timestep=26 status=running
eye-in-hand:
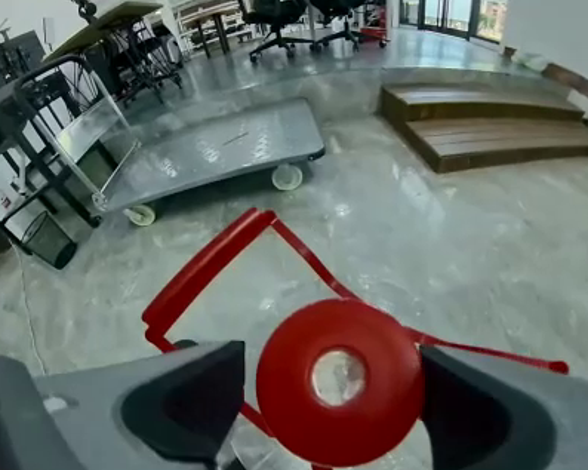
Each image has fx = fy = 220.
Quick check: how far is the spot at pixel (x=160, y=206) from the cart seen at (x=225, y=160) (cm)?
49.3 centimetres
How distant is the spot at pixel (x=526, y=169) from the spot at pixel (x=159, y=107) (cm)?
231.3 centimetres
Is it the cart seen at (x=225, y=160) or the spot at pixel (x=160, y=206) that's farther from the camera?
the spot at pixel (x=160, y=206)
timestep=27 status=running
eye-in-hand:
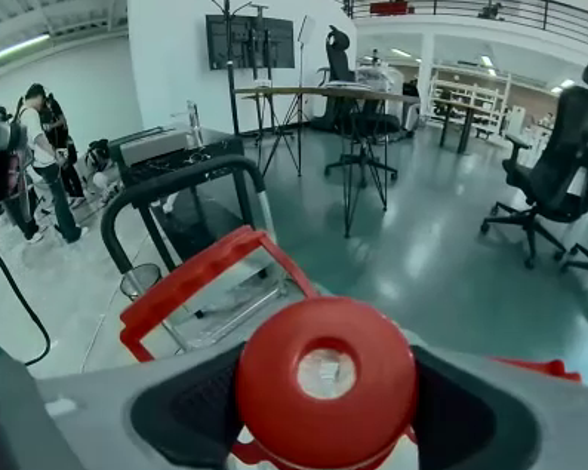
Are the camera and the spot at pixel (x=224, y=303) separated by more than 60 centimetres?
yep
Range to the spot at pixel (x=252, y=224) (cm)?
119.5 centimetres
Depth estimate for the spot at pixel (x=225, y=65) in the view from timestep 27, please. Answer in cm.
236.8 centimetres
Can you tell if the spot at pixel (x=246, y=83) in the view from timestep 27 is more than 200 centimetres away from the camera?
yep
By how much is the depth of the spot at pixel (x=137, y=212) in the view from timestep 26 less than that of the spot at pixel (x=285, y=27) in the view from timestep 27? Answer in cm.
147.5 centimetres
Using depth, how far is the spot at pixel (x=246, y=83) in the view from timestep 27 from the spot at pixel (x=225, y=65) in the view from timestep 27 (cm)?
41.1 centimetres
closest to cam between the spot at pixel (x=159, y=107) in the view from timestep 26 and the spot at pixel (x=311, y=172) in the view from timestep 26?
the spot at pixel (x=311, y=172) in the view from timestep 26
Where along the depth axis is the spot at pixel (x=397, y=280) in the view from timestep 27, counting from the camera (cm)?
94.9 centimetres
